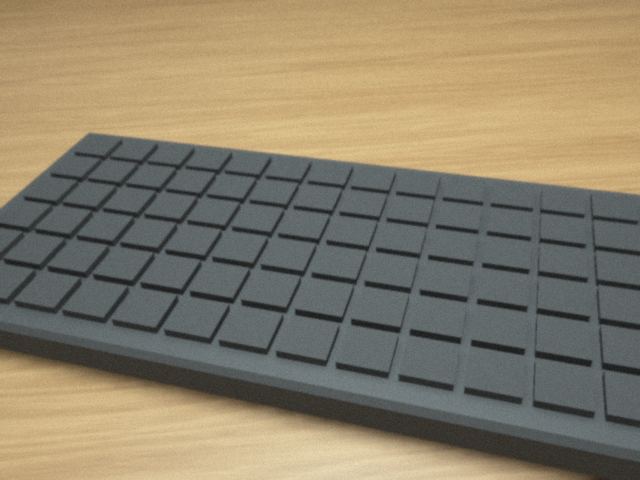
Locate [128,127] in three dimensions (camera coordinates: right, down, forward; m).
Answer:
(-0.105, -0.062, 0.356)

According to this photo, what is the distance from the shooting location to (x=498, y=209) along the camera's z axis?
252 millimetres

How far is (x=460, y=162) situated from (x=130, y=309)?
0.175 m

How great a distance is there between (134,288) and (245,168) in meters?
0.083

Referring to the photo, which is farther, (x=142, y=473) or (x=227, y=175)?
(x=227, y=175)

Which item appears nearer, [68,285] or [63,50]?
[68,285]

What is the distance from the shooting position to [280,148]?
0.331m

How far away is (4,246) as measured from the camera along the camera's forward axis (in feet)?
0.806

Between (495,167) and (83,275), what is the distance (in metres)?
0.191

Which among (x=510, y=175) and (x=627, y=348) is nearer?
(x=627, y=348)

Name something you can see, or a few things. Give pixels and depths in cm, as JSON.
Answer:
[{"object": "keyboard", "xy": [340, 293], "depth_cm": 21.7}]

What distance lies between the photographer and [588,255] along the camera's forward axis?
23.2 centimetres

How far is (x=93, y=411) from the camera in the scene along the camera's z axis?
204mm

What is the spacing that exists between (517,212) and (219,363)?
12.8 cm

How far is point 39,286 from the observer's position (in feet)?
0.743

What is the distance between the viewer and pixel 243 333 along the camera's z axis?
0.670 ft

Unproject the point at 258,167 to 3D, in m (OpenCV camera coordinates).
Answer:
(-0.027, -0.032, 0.284)

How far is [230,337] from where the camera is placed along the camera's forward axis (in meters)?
0.203
